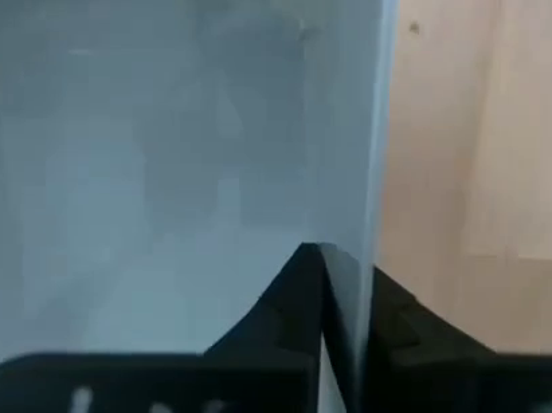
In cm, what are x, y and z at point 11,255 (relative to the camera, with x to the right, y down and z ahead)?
(-9.3, 1.7, 15.3)

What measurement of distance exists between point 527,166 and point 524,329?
6.0 centimetres

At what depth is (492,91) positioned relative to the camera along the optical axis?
0.446ft

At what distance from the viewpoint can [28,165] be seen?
0.473 ft

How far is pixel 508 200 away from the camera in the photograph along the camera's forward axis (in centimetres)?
14.5

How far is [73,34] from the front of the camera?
0.133 m

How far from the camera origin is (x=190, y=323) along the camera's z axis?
159 mm

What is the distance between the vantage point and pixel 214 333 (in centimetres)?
15.9

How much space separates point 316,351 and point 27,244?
13.0cm

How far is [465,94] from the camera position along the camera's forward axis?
0.447 ft

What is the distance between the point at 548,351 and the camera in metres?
0.159

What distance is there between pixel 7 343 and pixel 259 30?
145 mm

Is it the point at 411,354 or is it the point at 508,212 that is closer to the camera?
the point at 411,354

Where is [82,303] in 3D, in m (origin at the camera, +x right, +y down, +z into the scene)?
(-0.070, 0.035, 0.157)

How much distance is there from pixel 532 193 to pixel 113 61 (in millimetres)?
143

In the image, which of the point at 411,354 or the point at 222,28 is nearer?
the point at 411,354

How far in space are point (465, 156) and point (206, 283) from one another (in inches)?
3.86

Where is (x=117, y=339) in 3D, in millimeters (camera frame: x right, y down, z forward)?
(-58, 49, 161)

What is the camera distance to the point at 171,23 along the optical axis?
0.433 feet
